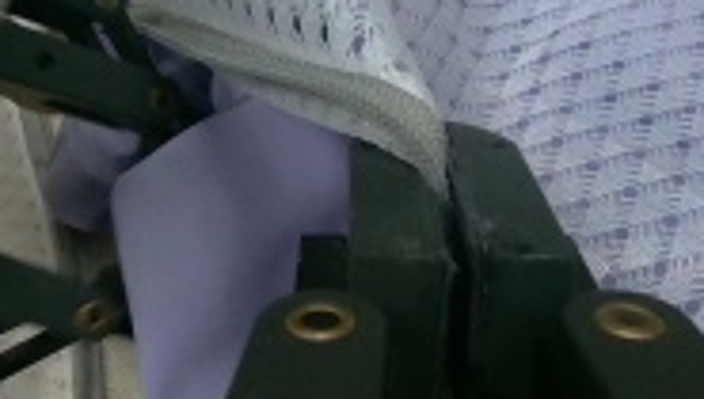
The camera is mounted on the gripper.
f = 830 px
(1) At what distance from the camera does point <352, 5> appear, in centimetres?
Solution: 11.4 cm
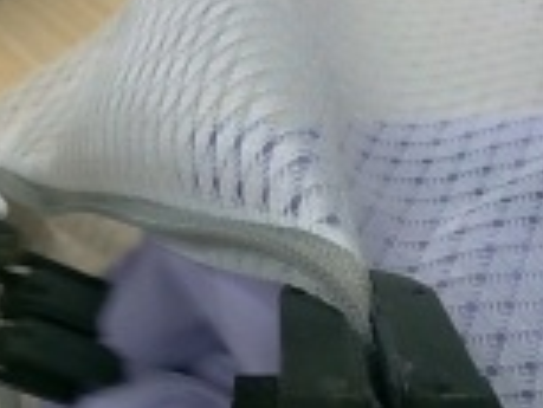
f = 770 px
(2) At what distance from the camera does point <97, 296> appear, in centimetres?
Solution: 18.1 cm
